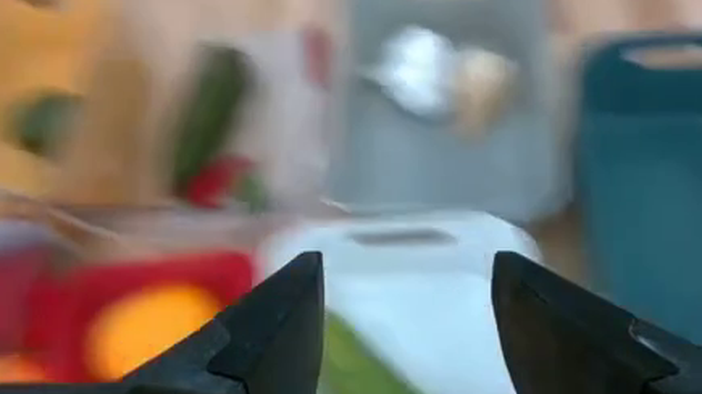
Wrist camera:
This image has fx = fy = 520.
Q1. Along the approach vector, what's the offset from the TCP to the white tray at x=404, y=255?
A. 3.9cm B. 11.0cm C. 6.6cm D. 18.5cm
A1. D.

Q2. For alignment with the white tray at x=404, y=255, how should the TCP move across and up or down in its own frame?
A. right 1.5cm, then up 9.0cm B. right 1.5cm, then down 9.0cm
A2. B.

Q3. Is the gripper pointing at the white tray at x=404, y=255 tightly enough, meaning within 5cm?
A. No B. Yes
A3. A.

